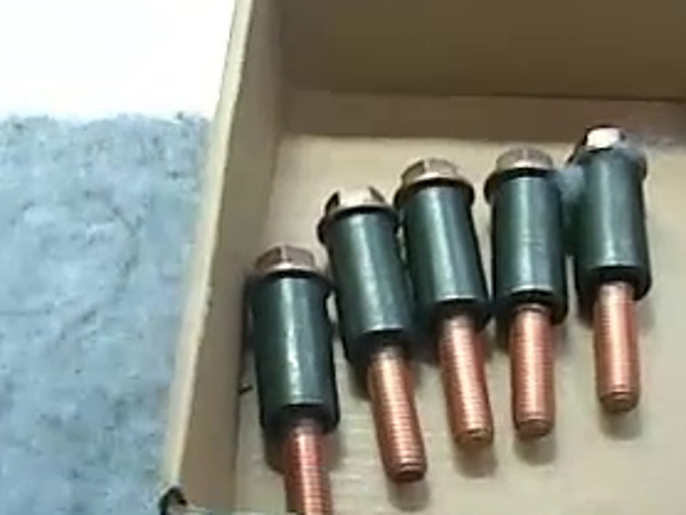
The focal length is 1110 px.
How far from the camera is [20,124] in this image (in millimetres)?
312

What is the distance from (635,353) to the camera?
25.4 cm

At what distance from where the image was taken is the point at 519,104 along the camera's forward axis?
31.3cm

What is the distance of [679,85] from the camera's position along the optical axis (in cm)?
30.9

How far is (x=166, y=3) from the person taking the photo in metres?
0.341

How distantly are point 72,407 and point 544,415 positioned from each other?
0.108 meters

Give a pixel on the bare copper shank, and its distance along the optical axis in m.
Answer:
(465,388), 0.248 m

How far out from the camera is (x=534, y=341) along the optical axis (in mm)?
254

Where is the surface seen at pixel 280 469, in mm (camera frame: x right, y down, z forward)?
(-14, 47, 246)

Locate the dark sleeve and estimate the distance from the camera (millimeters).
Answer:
(371, 274), 258 millimeters

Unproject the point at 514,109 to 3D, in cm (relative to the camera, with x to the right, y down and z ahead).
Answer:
(4.7, -4.1, 31.2)

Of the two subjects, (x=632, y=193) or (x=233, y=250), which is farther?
(x=632, y=193)

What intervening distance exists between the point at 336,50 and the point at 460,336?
0.308ft

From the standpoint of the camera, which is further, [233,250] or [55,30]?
[55,30]

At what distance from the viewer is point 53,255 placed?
0.931 ft

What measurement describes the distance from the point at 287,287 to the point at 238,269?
1.3 centimetres

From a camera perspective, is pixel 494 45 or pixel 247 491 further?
pixel 494 45

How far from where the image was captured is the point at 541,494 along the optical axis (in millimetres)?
242
